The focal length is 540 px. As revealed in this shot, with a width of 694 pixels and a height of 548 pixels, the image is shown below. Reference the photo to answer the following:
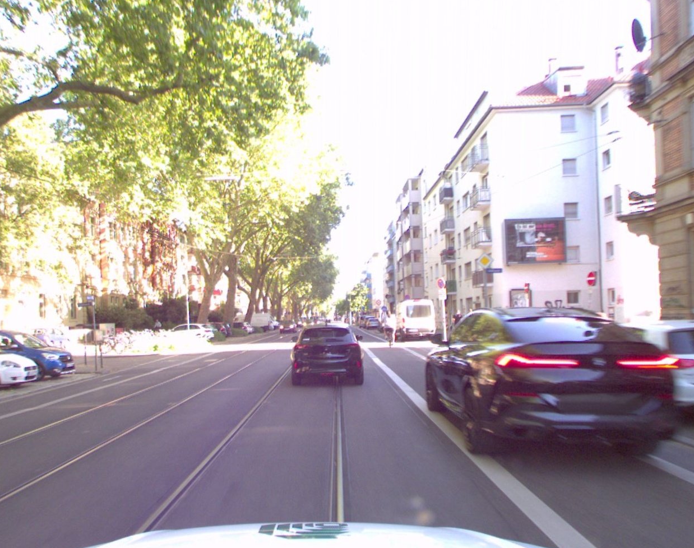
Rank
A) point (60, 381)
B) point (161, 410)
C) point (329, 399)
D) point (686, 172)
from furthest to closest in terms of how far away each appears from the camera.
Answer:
point (686, 172) → point (60, 381) → point (329, 399) → point (161, 410)

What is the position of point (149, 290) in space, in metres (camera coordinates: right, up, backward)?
(-23.43, -1.99, -61.83)

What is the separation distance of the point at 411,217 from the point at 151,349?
40826 millimetres

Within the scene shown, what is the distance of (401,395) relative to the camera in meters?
10.8

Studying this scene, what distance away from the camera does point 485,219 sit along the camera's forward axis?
3939 centimetres

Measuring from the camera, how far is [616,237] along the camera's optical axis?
33560mm

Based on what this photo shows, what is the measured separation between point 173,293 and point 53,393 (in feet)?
195

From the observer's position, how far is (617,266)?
3347cm

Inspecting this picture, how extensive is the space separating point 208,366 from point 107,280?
3547 centimetres

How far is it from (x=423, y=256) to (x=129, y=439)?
58765 millimetres

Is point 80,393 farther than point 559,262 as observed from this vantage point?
No

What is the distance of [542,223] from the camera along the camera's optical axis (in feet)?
115

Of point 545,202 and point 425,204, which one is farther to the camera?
point 425,204

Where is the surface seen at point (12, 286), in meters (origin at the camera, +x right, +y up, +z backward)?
(-22.54, -0.85, -34.41)

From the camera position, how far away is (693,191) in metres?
17.1

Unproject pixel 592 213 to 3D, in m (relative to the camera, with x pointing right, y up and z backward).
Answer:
(14.93, 3.54, -35.72)

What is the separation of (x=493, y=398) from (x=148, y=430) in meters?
4.75

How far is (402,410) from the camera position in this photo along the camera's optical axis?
29.5ft

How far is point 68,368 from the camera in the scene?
17.4m

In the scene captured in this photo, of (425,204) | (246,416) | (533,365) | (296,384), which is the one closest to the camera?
(533,365)

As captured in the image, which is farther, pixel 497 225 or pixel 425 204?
pixel 425 204

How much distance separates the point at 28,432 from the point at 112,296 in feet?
150

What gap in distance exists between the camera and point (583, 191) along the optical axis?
35787 millimetres
